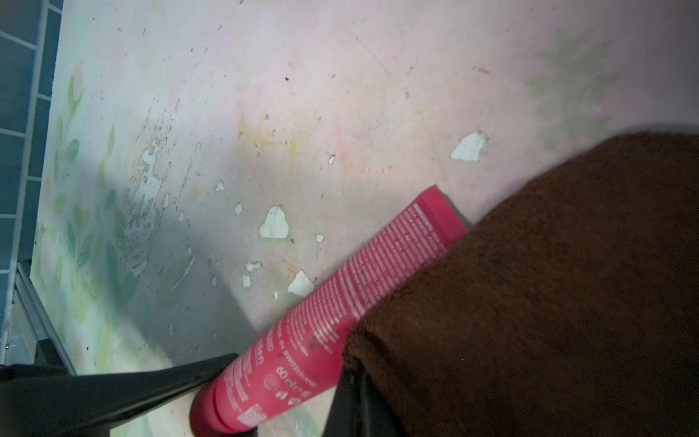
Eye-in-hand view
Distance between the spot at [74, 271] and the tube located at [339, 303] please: 15.2 inches
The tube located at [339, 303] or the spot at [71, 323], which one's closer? the tube located at [339, 303]
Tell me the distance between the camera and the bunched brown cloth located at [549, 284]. 2.8 inches
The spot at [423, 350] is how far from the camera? 3.1 inches
